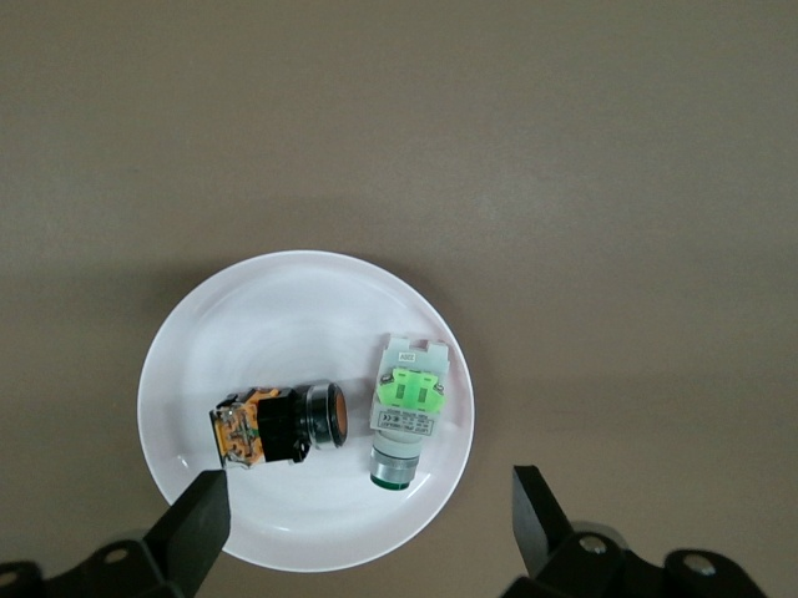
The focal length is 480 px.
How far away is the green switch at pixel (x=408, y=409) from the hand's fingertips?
It measures 9.2 cm.
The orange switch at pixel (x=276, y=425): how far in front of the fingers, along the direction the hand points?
8.7 cm ahead.
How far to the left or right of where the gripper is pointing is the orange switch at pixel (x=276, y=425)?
I'd say 5.4 cm to the left.
